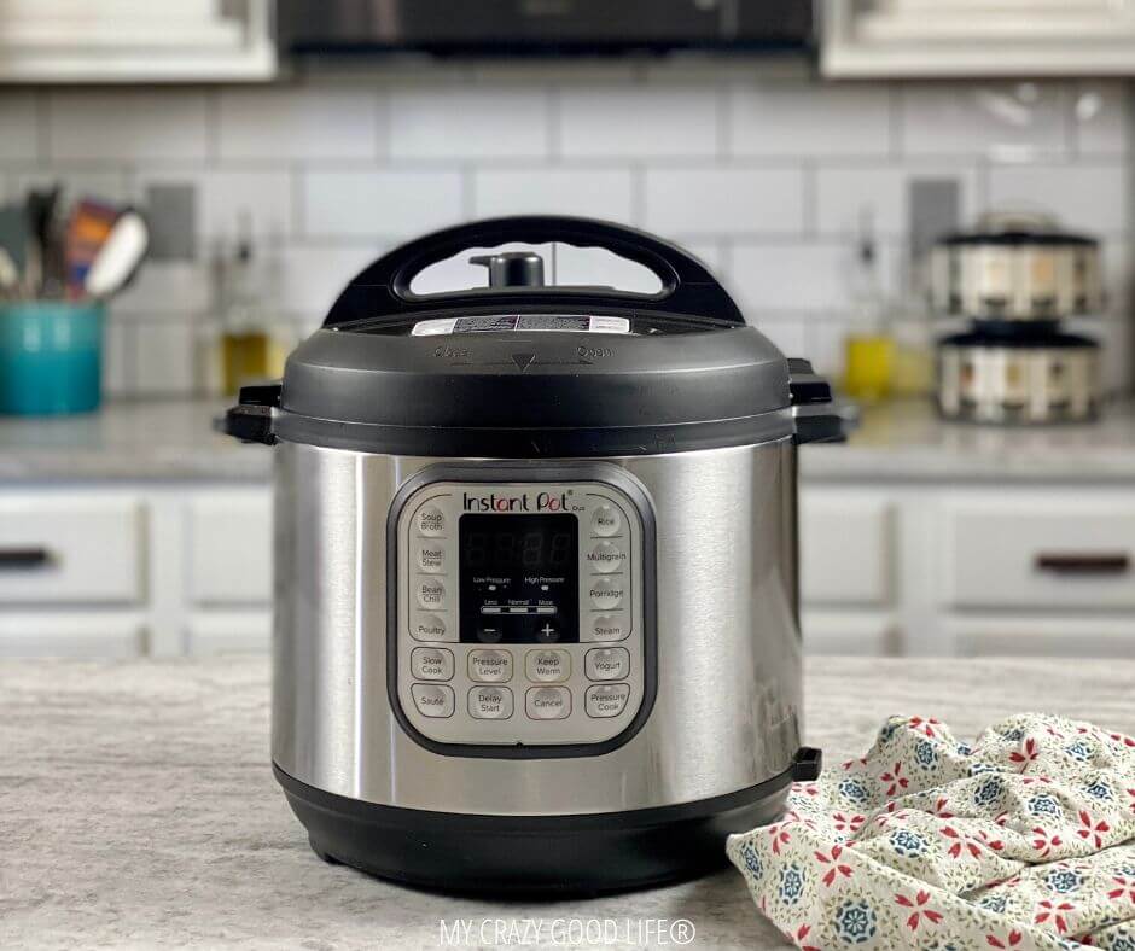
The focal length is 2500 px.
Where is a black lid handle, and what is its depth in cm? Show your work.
Location: (534, 229)
Edge pixels: (353, 280), (704, 269)
Apparent size = √((704 - 353)² + (280 - 269)²) = 351 px
Actual size ≈ 17.6 cm
Depth = focal length · actual size / apparent size = 2500 · 17.6 / 351 = 125.4 cm
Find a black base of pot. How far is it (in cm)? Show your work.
Location: (530, 844)
Edge pixels: (313, 844), (780, 811)
Apparent size = √((780 - 313)² + (844 - 811)²) = 468 px
Actual size ≈ 21.8 cm
Depth = focal length · actual size / apparent size = 2500 · 21.8 / 468 = 116.5 cm
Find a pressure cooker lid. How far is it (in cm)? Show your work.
Location: (536, 357)
Edge pixels: (242, 401), (807, 367)
Apparent size = √((807 - 242)² + (401 - 367)²) = 566 px
Actual size ≈ 26.2 cm
Depth = focal length · actual size / apparent size = 2500 · 26.2 / 566 = 115.7 cm
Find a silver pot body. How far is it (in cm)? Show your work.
Location: (696, 640)
Edge pixels: (275, 647), (797, 636)
Apparent size = √((797 - 275)² + (647 - 636)²) = 522 px
Actual size ≈ 24.3 cm
Depth = focal length · actual size / apparent size = 2500 · 24.3 / 522 = 116.4 cm
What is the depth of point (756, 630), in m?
1.182
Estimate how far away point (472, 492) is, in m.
1.128
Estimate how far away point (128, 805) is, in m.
1.316
